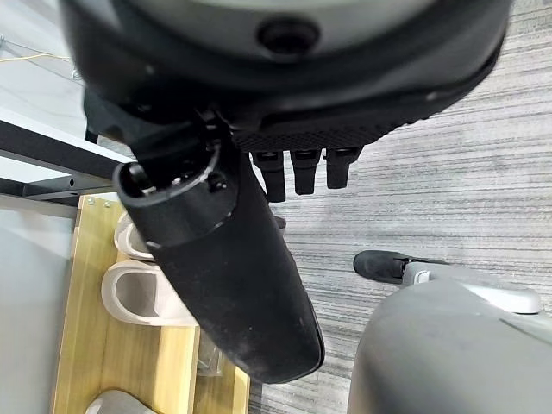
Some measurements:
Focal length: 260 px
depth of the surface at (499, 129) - 53.1 centimeters
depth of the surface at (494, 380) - 8.5 centimeters
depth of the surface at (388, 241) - 57.4 centimeters
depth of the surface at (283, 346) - 7.8 centimeters
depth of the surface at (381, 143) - 61.4 centimeters
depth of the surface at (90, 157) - 27.2 centimeters
